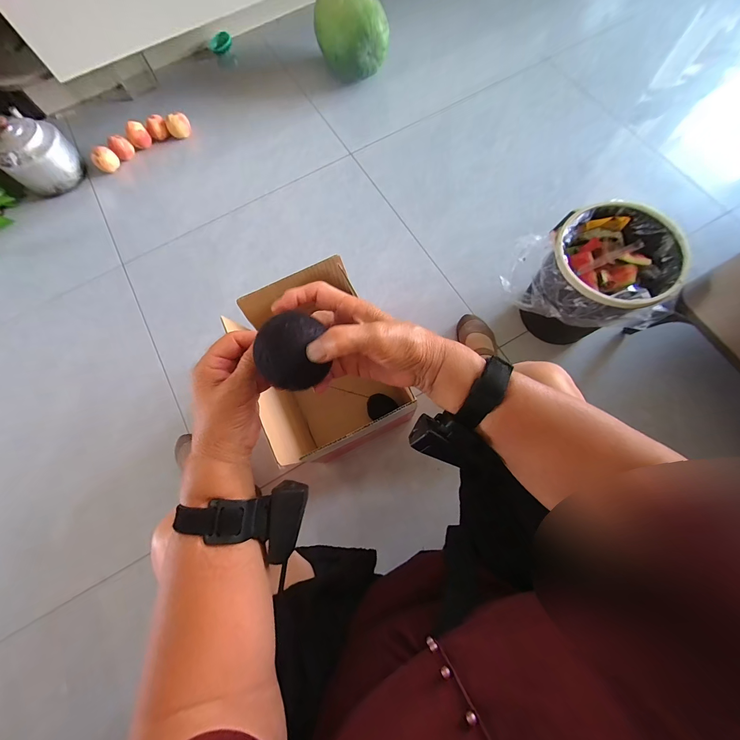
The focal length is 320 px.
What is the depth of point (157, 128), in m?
1.05
